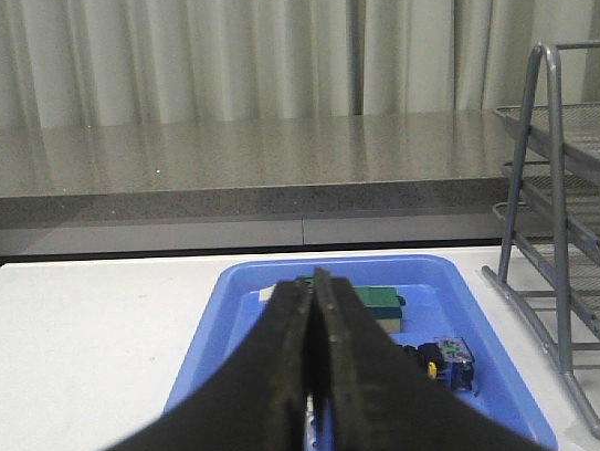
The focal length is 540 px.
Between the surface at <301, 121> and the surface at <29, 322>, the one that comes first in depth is the surface at <29, 322>.
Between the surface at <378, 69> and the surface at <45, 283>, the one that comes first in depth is the surface at <45, 283>.
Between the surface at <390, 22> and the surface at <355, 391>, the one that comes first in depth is the surface at <355, 391>.
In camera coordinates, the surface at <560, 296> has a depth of 0.437 m.
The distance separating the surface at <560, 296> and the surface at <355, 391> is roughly 0.416 m.
